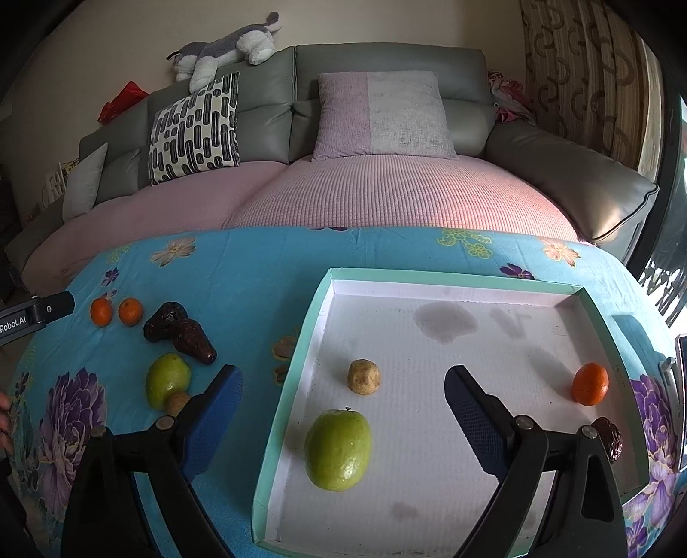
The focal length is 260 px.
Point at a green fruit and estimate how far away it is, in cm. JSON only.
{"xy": [339, 436], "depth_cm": 12.6}
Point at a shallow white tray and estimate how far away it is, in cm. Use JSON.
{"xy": [521, 336], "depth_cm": 20.2}
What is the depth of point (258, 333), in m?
0.23
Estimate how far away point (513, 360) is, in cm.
18.5
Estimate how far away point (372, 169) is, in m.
0.53
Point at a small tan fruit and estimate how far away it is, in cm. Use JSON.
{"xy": [363, 372], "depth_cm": 17.0}
